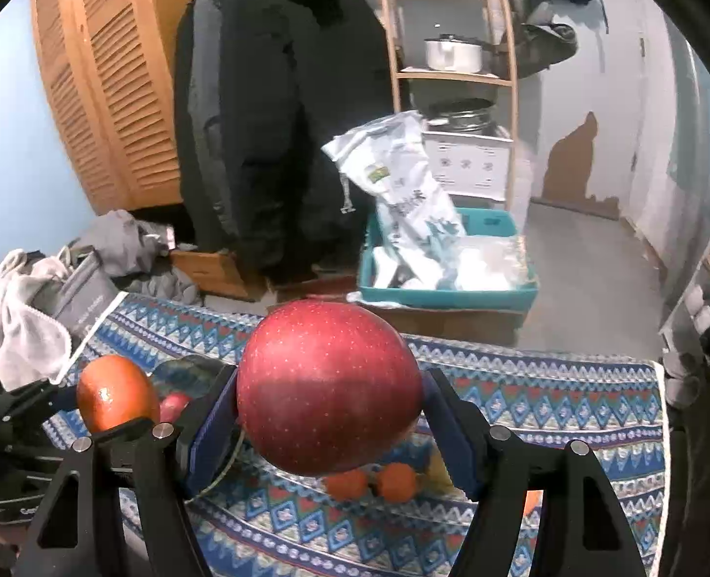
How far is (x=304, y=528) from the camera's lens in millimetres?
251

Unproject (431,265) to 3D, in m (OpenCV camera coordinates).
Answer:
(0.155, -0.046, 0.591)

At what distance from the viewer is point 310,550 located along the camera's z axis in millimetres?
231

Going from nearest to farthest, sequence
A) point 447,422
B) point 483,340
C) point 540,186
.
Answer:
point 447,422, point 483,340, point 540,186

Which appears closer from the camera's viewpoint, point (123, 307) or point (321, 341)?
point (321, 341)

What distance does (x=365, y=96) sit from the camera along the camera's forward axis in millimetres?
572

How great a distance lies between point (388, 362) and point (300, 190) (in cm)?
62.9

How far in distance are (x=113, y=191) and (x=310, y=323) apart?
120.1cm

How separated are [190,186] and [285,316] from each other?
0.706 meters

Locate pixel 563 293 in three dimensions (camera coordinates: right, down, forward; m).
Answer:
(0.796, 0.013, 0.941)

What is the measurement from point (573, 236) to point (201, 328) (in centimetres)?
155.5

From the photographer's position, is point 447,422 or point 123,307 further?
point 123,307

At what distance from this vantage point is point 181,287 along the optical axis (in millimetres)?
986

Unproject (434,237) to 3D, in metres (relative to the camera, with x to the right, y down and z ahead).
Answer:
(0.157, -0.101, 0.573)

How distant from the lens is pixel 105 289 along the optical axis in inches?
22.97

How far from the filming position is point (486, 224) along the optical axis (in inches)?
27.03

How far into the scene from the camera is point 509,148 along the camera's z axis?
0.582 meters

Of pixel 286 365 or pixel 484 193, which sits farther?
pixel 484 193

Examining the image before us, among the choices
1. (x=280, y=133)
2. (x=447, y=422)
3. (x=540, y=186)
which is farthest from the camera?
(x=540, y=186)

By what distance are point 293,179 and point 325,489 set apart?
0.583 metres

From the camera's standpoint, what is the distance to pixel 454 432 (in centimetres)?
7.6

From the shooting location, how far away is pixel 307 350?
0.089 m

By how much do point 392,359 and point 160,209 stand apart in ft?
3.933
